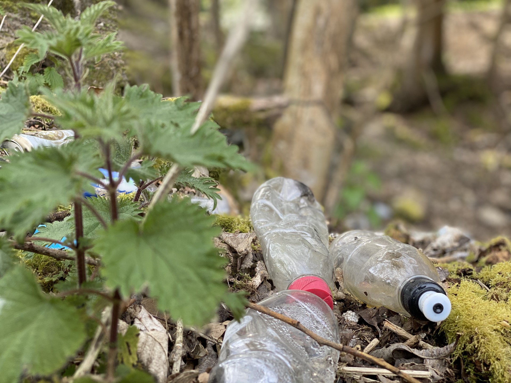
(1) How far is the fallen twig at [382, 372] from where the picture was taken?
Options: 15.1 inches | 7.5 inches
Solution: 15.1 inches
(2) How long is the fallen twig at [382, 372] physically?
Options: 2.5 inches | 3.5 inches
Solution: 2.5 inches
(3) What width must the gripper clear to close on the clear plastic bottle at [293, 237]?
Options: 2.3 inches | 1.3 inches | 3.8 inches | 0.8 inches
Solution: 2.3 inches
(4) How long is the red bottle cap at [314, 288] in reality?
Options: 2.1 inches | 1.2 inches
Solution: 1.2 inches
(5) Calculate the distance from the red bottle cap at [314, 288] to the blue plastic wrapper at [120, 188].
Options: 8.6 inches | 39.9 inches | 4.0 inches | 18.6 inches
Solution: 8.6 inches
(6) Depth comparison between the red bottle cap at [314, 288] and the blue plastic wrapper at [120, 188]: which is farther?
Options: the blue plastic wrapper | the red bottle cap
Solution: the blue plastic wrapper
